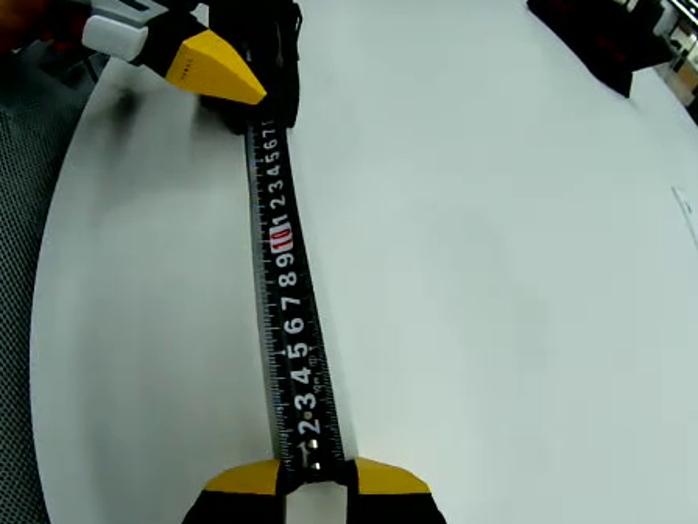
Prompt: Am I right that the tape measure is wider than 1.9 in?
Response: no

